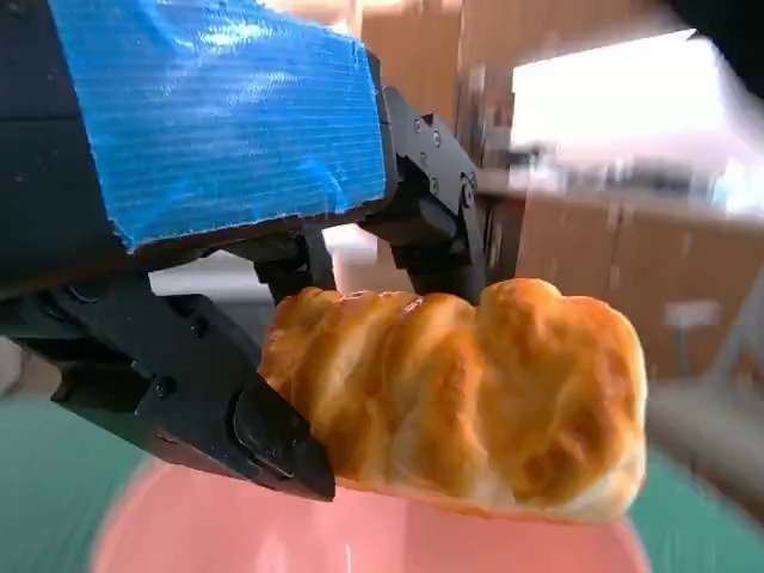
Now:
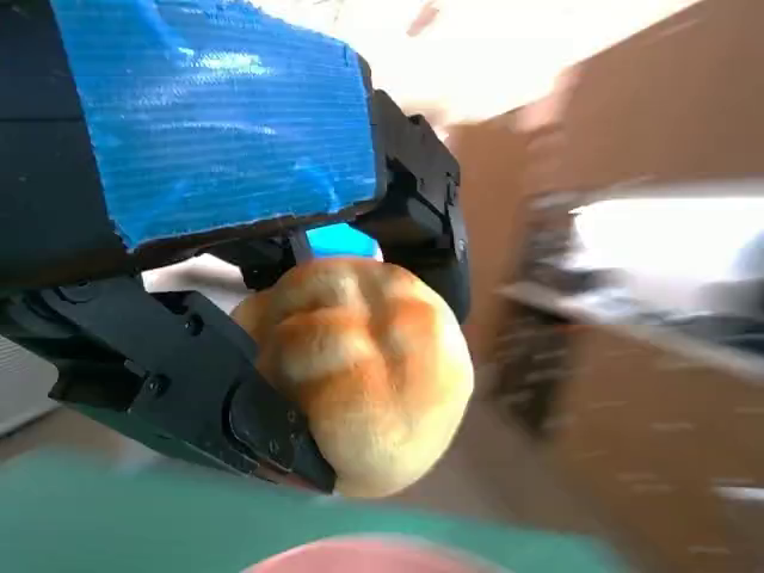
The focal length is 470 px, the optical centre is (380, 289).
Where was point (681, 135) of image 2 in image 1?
out of view
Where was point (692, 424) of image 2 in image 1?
[644, 272]
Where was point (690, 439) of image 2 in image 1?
[643, 286]
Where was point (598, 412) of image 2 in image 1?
[558, 279]
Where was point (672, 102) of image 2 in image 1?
out of view
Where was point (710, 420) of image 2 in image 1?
[659, 265]
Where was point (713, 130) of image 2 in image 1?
out of view
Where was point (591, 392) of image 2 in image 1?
[550, 262]
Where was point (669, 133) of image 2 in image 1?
out of view
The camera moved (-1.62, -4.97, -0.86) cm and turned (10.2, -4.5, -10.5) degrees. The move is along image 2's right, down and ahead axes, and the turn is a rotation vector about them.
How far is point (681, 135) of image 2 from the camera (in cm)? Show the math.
Match in image 1: out of view, so can't triangulate
Estimated depth ≈ 216.6 cm
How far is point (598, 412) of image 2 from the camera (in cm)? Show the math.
Match in image 1: (558, 279)
Lens distortion: small
With the camera's turn undone = (558, 279) rotated by (-10.2, 4.5, 10.5) degrees = (596, 402)
Parallax in y = 402 - 412 = -10 px
Pixels from centre = 402 - 289 = 113 px
Depth = (focal length × move down - pixels from centre × move ahead) / parallax = (470 × (-4.97) - 113 × (-0.86)) / (-10) = (-2335.9 - (-97.18)) / (-10) = -2238.72 / (-10) = 223.9 cm
